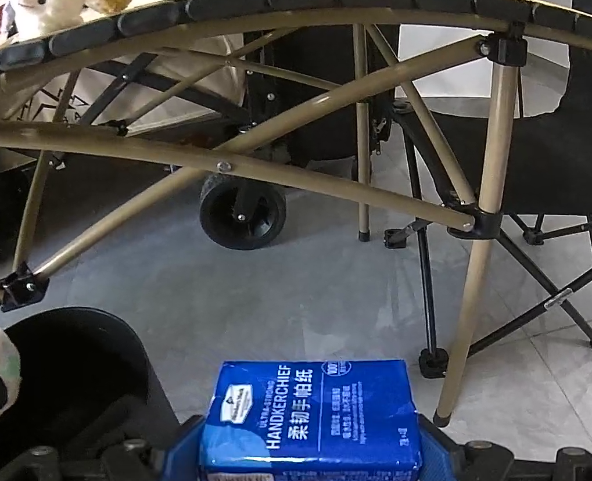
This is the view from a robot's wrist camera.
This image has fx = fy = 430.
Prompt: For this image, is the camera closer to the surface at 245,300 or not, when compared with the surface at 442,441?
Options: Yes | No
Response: No

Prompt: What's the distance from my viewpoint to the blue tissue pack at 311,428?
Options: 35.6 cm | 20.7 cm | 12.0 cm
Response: 12.0 cm

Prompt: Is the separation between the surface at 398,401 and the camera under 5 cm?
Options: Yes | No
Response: No

